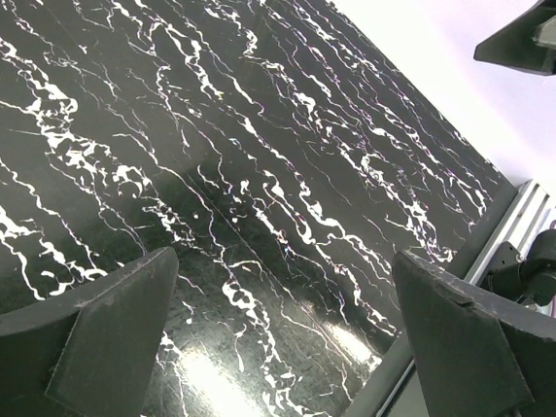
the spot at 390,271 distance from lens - 0.537m
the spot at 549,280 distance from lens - 0.469m
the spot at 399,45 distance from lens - 0.799m
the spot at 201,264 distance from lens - 0.446m
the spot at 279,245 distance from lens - 0.493m
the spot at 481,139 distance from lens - 0.782m
